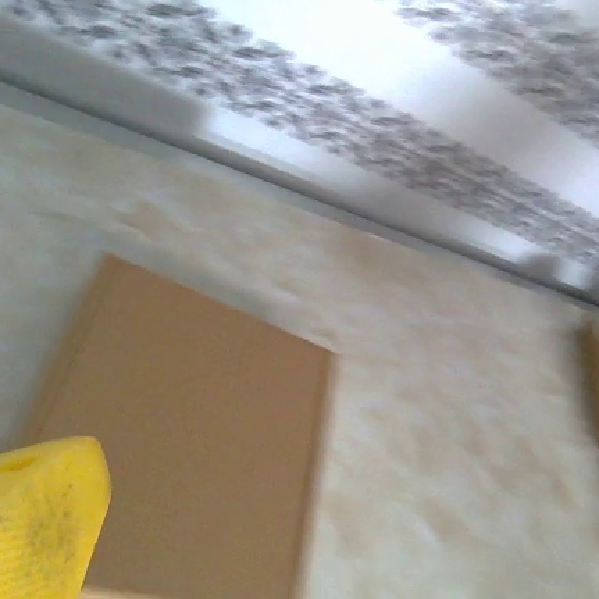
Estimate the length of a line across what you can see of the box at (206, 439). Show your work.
Physical size: about 15.0 cm
Endpoints: (31, 410), (322, 459)
Apparent size = sqrt((322 - 31)^2 + (459 - 410)^2) = 295 px
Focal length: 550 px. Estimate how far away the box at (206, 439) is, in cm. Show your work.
Distance = focal length * physical size / apparent size = 550 * 15.0 / 295 = 28.0 cm
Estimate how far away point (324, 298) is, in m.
0.440
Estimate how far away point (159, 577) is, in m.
0.238
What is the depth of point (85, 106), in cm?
39.5
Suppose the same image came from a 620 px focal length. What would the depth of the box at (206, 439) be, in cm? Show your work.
Distance = focal length * physical size / apparent size = 620 * 15.0 / 295 = 31.5 cm
